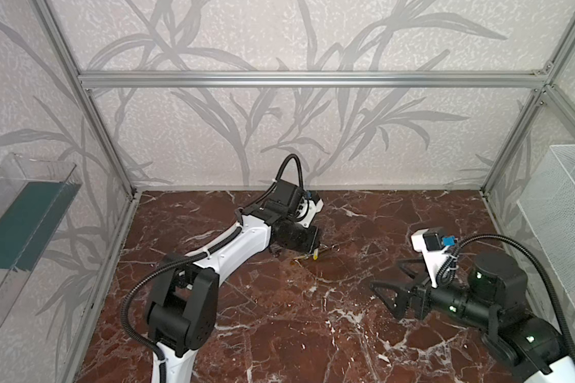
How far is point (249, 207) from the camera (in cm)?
73.7
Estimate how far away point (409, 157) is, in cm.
120.4
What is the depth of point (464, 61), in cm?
96.5
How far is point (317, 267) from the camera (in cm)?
104.4
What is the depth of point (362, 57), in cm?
95.4
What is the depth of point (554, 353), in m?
0.498
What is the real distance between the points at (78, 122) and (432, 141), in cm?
101.8
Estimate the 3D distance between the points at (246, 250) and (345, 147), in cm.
63.4
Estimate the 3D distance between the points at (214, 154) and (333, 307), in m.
0.597
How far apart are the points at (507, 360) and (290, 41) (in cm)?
80.9
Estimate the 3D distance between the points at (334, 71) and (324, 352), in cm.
70.6
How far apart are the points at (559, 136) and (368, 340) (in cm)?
71.8
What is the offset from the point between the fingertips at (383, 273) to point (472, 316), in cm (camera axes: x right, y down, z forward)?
11.0, 5.0, -11.9
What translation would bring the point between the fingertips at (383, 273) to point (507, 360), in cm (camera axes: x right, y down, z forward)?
12.2, 9.2, -19.1
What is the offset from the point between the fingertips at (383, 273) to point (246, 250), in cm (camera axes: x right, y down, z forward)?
-25.0, -4.7, -4.4
